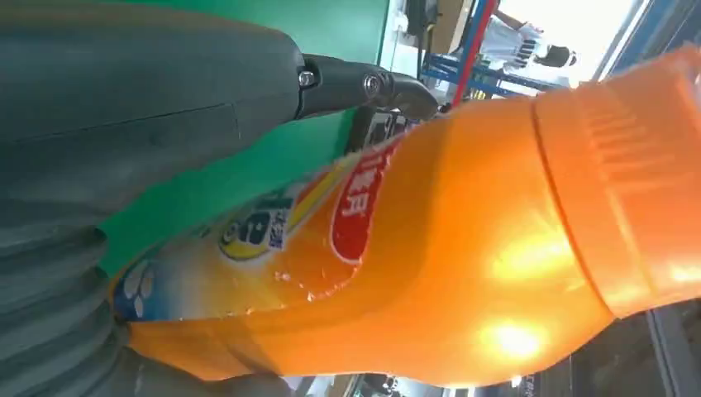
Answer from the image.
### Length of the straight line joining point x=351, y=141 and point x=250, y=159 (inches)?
14.5 inches

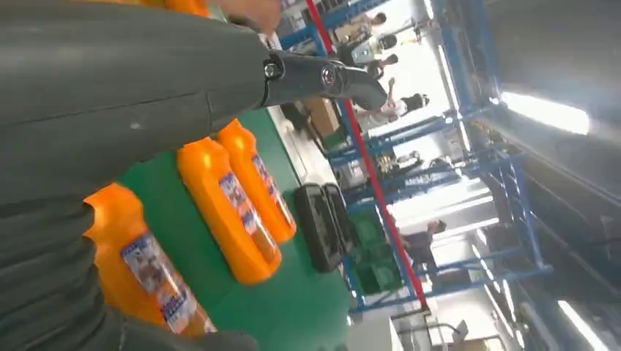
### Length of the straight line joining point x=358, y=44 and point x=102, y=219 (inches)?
131.2 inches

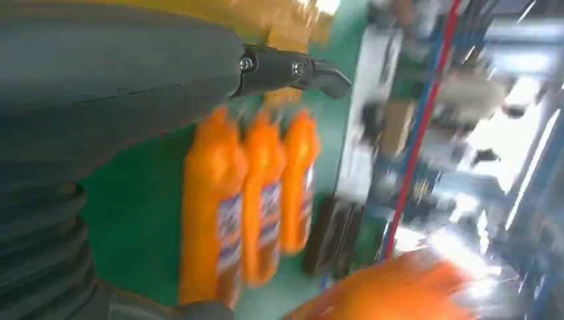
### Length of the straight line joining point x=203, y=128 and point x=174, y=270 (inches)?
7.7 inches

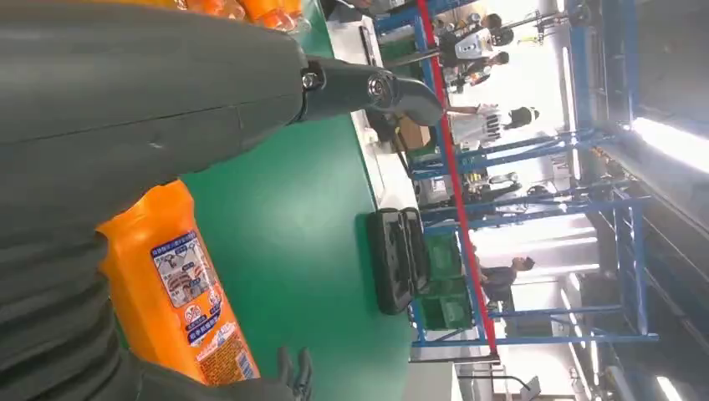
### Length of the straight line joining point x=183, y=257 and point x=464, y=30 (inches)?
135.3 inches

